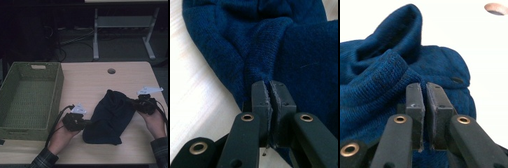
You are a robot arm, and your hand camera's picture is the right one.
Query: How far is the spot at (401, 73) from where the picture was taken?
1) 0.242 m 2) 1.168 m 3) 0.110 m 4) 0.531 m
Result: 3)
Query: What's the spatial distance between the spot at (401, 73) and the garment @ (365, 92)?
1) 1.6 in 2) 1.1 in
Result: 2)
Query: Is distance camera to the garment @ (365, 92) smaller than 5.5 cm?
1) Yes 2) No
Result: 2)
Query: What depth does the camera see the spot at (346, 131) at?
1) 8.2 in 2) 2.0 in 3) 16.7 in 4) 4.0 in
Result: 4)
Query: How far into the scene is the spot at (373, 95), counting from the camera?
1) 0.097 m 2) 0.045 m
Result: 1)
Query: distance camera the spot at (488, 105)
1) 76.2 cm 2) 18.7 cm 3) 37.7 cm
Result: 2)
